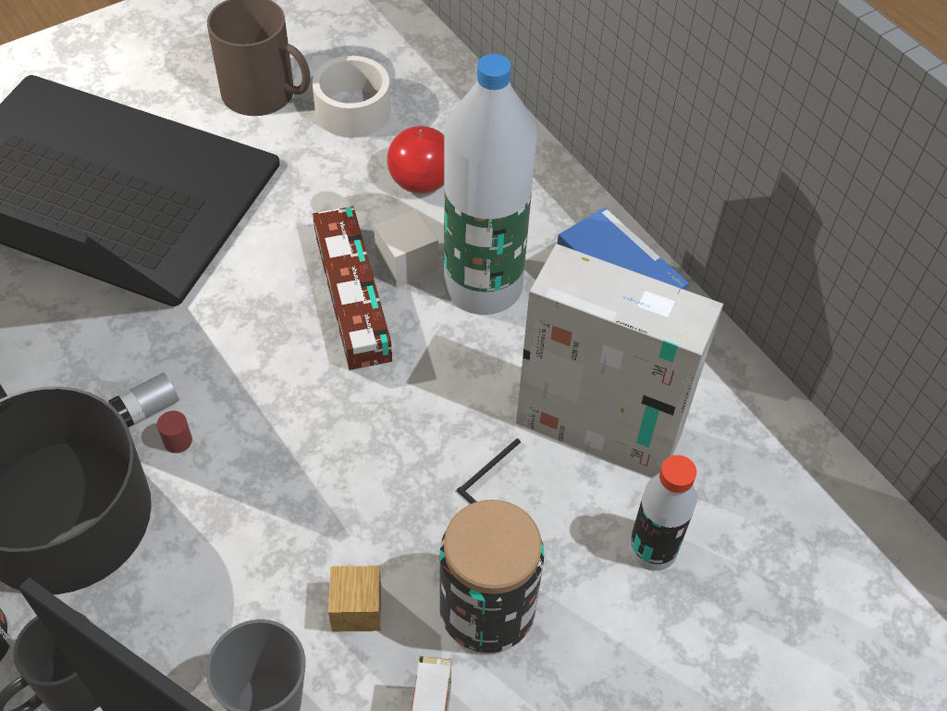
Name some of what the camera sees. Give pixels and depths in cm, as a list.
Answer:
- laptop (119, 189): 136.4 cm

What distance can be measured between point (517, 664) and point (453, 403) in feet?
0.932

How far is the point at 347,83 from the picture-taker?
1478 mm

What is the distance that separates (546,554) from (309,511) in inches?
9.13

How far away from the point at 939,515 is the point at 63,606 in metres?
0.832

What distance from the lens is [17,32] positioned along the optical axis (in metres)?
2.477

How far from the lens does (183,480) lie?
1.161 metres

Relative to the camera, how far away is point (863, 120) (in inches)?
38.75

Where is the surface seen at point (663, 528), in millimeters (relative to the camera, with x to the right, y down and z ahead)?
(168, 153, 1047)

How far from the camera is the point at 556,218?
1.372m

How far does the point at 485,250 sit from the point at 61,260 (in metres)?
0.460

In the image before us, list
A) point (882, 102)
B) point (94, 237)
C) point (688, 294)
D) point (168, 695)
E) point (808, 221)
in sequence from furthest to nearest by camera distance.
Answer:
point (94, 237), point (808, 221), point (688, 294), point (882, 102), point (168, 695)

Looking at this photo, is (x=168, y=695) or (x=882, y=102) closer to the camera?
(x=168, y=695)

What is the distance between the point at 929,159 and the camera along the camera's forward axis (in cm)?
94.0

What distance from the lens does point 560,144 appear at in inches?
56.73

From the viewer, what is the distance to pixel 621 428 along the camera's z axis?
44.56 inches

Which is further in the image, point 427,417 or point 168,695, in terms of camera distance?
point 427,417

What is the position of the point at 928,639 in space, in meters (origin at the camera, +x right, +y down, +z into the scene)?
(0.418, 0.260, 1.085)
